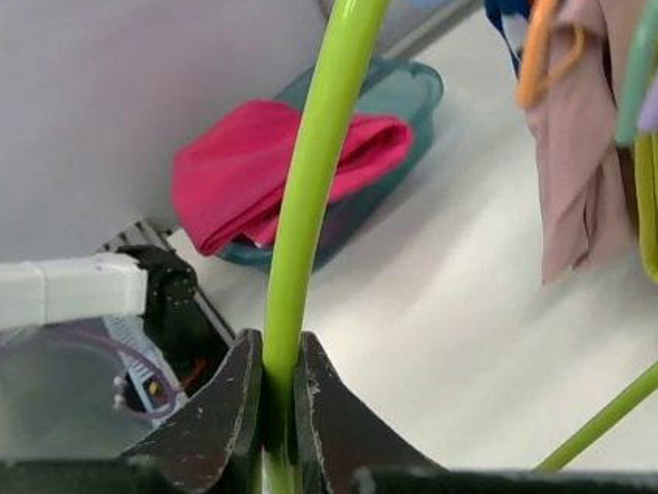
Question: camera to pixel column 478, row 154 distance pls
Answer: 0.789 meters

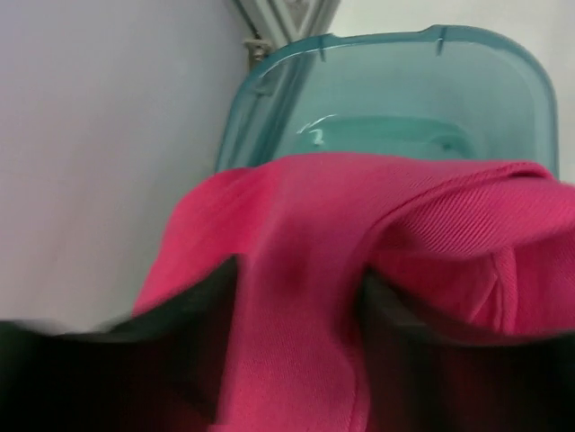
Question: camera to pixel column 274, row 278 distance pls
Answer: 0.141 meters

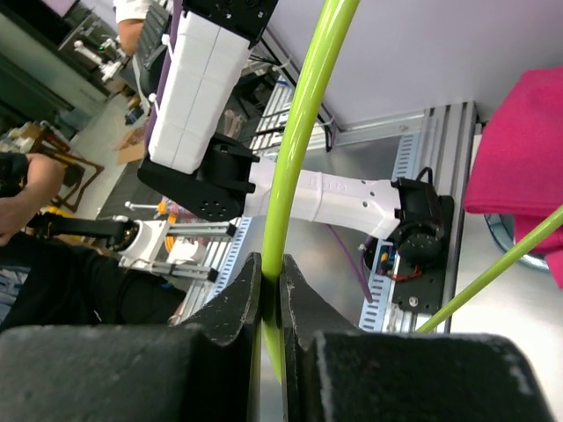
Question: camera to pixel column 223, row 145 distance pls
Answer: 0.416 meters

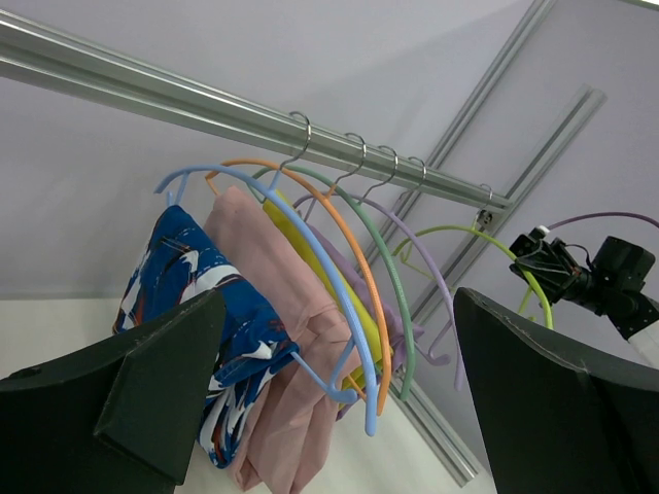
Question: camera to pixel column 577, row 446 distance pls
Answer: 0.072 meters

